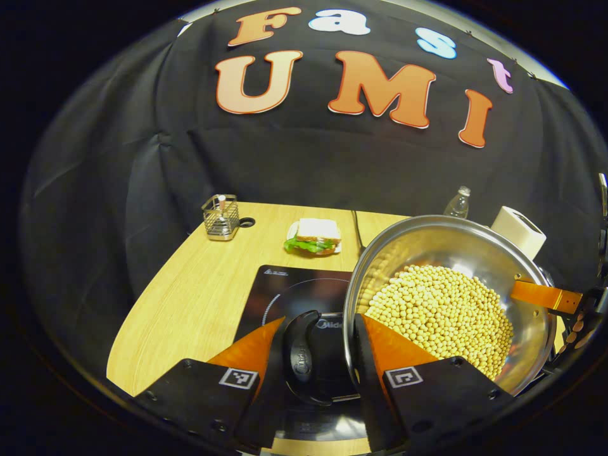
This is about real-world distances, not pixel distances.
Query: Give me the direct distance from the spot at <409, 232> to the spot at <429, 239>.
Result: about 4.4 cm
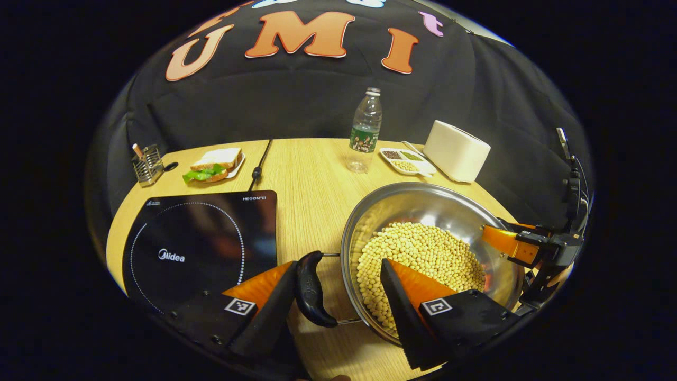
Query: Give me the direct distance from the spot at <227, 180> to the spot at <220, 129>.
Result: about 30.7 cm
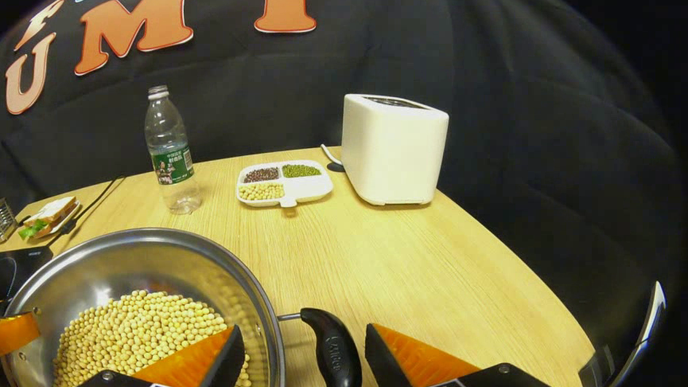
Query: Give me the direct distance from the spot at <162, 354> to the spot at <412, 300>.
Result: about 22.5 cm
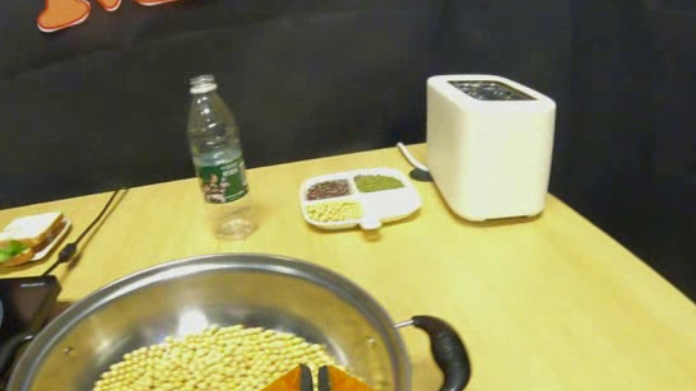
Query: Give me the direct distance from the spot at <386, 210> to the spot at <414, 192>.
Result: about 5.8 cm
